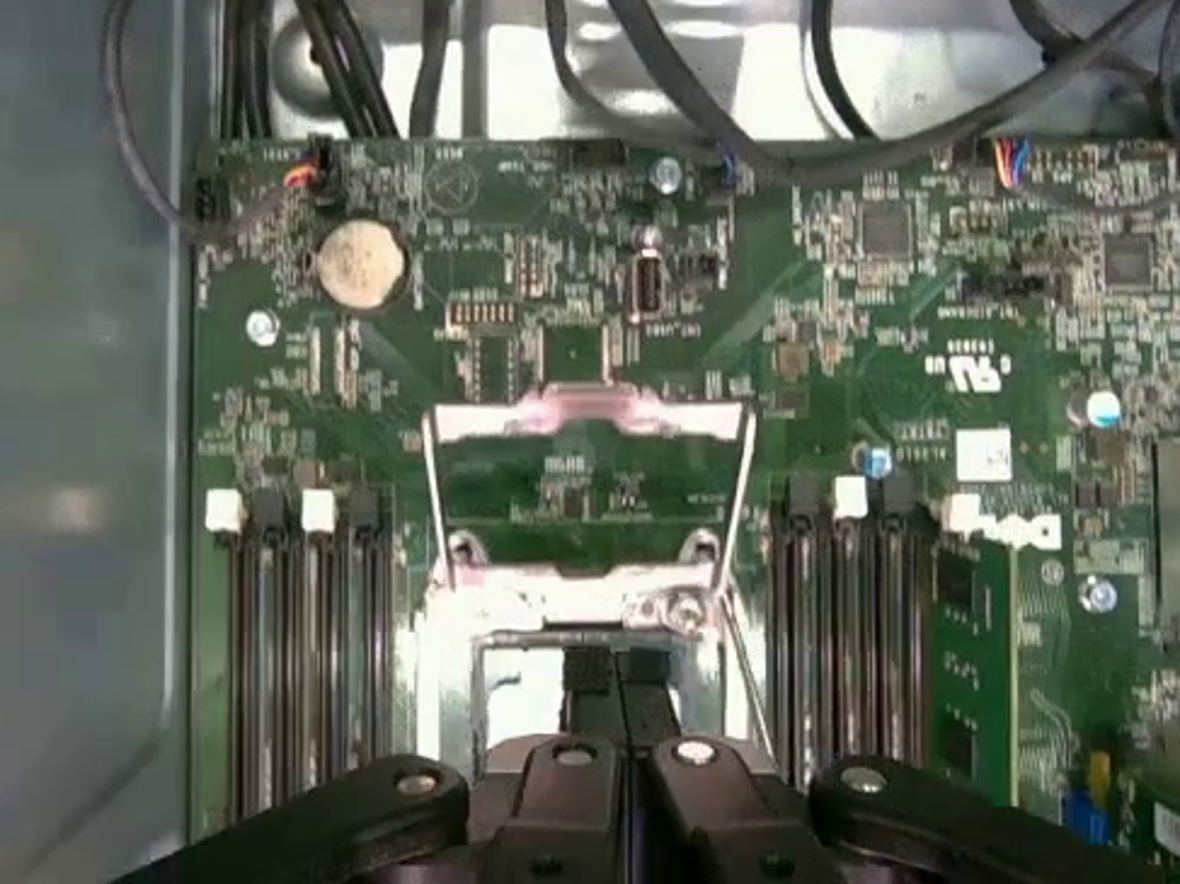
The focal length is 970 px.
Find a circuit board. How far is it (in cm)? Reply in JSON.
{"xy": [936, 340], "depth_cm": 22.6}
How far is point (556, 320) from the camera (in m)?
0.23
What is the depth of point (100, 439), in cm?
18.3
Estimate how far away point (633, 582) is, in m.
0.21
